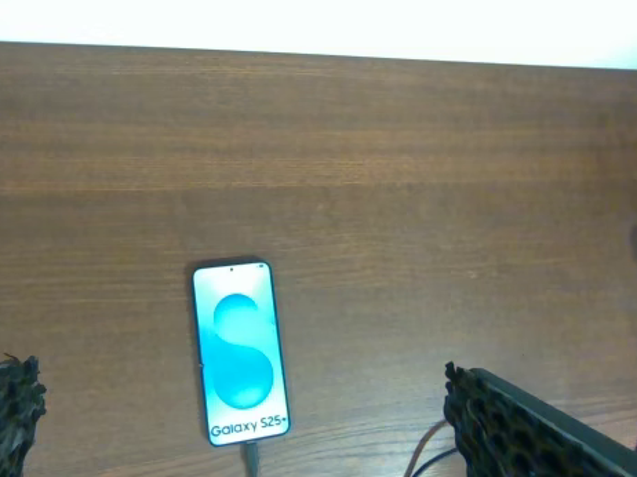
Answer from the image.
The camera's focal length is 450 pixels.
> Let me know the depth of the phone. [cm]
The phone sits about 41.3 cm away.
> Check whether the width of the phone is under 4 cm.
no
